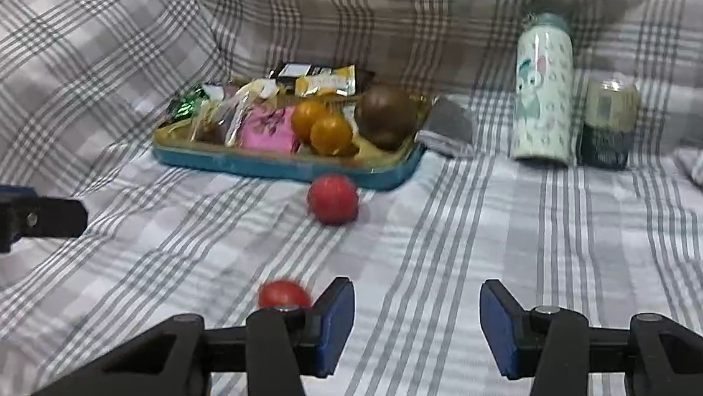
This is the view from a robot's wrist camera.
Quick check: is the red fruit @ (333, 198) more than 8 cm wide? No
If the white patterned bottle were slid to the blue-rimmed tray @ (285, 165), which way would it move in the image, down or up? Down
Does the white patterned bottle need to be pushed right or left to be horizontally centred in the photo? Left
